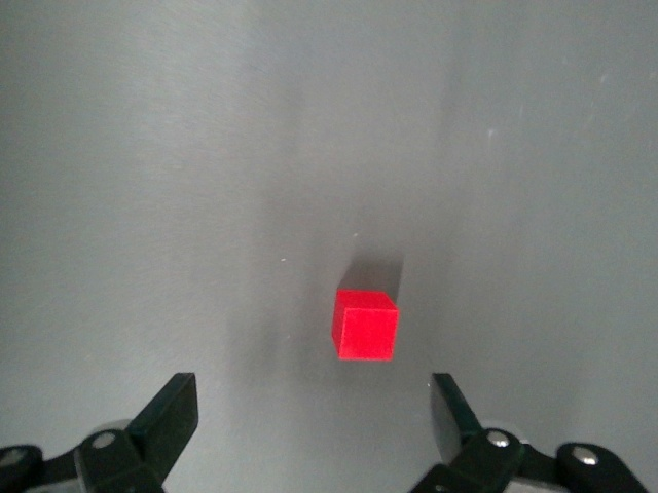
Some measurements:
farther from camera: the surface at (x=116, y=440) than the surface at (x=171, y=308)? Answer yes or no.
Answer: No
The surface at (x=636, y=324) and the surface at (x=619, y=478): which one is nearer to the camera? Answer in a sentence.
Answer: It looks like the surface at (x=619, y=478) is nearer.
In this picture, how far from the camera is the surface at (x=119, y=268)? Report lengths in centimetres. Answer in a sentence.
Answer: It's about 25.0 cm away.
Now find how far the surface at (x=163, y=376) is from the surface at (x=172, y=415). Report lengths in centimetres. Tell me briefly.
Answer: Straight line: 15.7 cm.
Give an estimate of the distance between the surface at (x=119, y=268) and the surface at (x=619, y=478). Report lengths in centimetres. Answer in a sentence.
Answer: That's roughly 25.8 cm.
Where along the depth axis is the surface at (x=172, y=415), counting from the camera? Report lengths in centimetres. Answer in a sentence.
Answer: I'd estimate 12.9 cm.
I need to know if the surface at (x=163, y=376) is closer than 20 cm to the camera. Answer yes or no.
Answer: No
